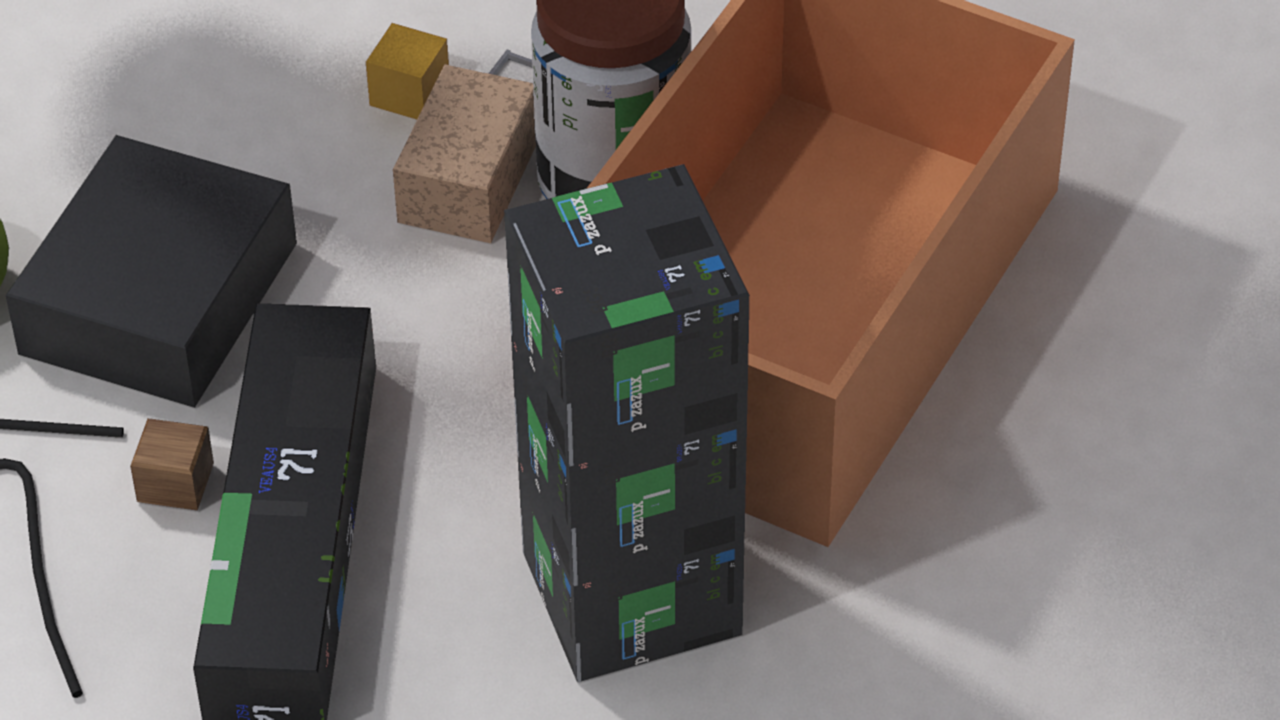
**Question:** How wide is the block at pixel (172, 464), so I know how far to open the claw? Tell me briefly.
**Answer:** It measures about 0.03m.

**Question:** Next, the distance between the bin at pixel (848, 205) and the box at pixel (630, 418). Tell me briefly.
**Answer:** Approximately 0.29m.

